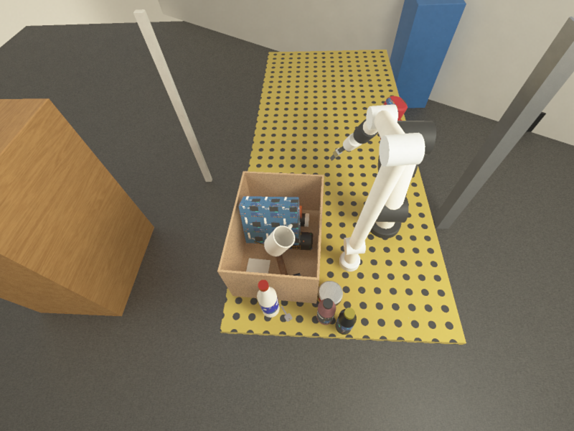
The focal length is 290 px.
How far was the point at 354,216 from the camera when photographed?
1197 mm

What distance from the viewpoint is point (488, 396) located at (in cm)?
158.9

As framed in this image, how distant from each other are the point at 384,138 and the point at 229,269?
65.3 centimetres

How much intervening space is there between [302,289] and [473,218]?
76.19 inches

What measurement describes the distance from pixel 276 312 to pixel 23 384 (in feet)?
6.121

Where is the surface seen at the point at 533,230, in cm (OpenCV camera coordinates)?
(184.0, 11.5, 214.3)

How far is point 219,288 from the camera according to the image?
2012mm

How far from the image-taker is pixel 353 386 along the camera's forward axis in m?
1.647

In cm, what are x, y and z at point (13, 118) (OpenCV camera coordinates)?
(-122.1, -43.5, 128.5)

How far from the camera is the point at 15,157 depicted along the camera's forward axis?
1.212m

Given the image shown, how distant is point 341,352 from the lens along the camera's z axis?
1.748 meters

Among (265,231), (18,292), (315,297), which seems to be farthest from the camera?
(18,292)

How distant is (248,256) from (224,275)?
0.249m

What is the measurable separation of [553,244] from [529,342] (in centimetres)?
80.0

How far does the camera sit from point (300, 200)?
1170 millimetres

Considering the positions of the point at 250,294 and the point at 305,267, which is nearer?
the point at 250,294

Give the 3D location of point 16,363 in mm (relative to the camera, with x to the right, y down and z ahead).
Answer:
(-1697, 926, 1804)

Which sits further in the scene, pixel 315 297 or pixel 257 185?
pixel 257 185

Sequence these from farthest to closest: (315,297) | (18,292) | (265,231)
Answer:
(18,292)
(265,231)
(315,297)

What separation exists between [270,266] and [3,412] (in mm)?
1922

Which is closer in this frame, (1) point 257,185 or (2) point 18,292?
(1) point 257,185

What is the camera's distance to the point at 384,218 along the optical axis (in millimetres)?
1041

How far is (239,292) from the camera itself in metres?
0.988
